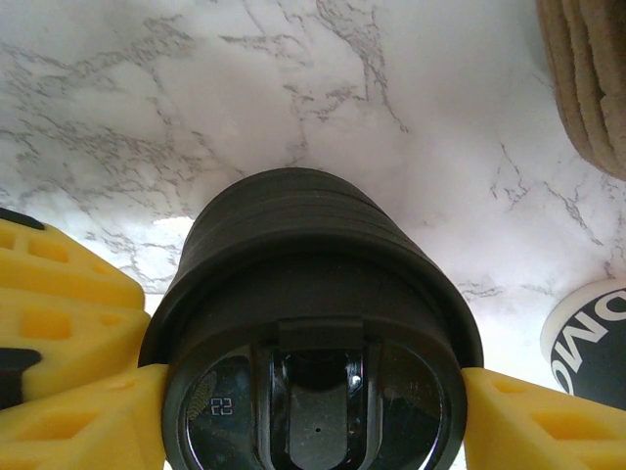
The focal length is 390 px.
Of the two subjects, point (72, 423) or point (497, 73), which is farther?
point (497, 73)

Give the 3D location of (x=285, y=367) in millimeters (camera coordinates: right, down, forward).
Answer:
(-6, 27, 80)

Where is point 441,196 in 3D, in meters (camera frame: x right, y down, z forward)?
(0.056, -0.018, 0.168)

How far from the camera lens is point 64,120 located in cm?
14.9

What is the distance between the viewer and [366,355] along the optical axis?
0.257 feet

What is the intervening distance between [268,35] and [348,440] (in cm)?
13.5

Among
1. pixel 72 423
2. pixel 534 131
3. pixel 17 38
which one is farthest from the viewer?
pixel 534 131

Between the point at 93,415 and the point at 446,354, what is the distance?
0.226 feet

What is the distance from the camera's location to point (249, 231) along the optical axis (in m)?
0.090

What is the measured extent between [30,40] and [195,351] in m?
0.137

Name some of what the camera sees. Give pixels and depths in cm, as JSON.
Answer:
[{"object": "top lid", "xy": [225, 401], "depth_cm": 8.3}]

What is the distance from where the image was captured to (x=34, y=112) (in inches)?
5.79

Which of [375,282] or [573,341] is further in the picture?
[573,341]

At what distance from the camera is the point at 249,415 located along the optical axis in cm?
8.4

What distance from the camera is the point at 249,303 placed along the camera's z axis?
0.260 feet

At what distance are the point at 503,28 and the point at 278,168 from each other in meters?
0.102

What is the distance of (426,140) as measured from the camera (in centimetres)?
15.9

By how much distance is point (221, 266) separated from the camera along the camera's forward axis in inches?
3.42
